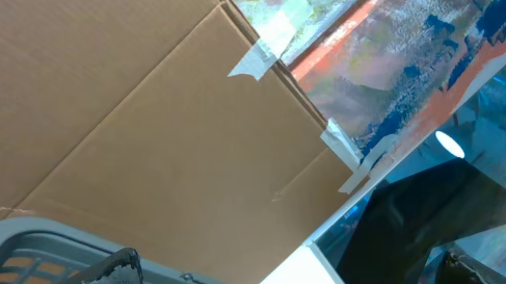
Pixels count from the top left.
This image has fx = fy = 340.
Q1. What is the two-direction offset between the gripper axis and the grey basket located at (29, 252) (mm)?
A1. left 272, down 181

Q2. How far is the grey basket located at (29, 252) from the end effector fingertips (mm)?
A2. 382

